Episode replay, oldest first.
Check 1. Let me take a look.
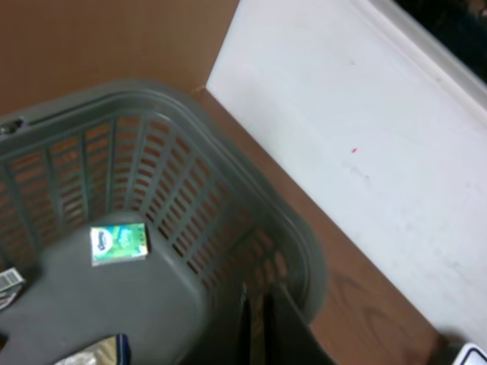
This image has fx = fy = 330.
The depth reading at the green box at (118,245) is four hundred ninety millimetres.
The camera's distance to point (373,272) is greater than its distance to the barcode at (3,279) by two hundred ninety-nine millimetres.
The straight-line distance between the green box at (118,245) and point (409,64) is five hundred eleven millimetres.
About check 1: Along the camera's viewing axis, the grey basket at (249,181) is three hundred forty-eight millimetres out.
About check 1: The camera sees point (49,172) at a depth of three hundred forty-three millimetres.
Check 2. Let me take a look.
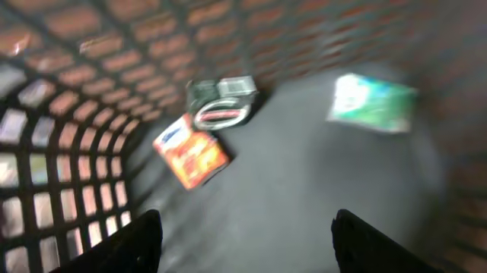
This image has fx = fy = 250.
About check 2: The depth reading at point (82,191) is two hundred thirty-eight millimetres.
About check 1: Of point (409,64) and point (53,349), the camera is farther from point (409,64).
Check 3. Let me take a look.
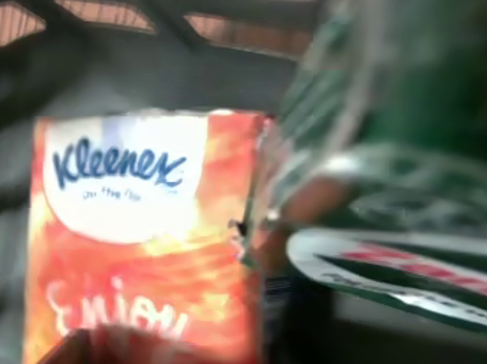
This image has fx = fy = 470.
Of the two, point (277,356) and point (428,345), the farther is point (428,345).
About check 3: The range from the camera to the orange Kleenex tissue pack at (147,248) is seventy-nine millimetres.
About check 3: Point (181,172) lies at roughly seventy-nine millimetres from the camera.
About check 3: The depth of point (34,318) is eighty-four millimetres.
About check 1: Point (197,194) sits four hundred fourteen millimetres from the camera.
